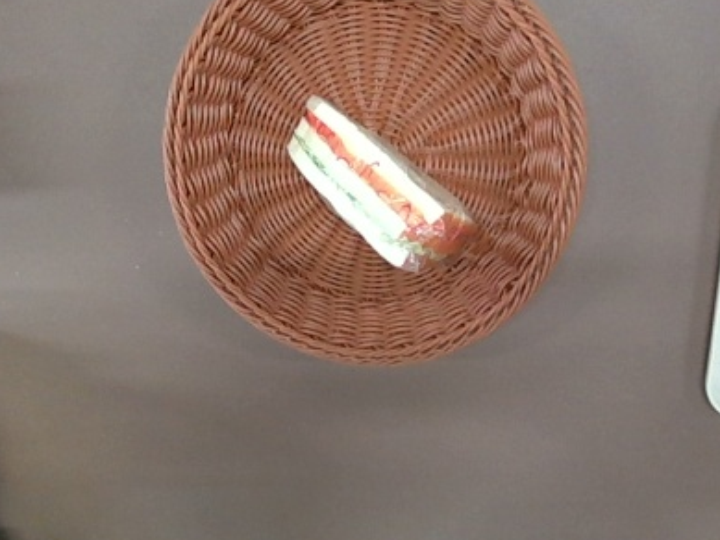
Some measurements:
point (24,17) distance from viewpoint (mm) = 562
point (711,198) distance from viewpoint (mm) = 537
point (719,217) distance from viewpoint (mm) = 539
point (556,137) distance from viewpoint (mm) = 502
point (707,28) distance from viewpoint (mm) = 511
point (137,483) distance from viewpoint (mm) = 649
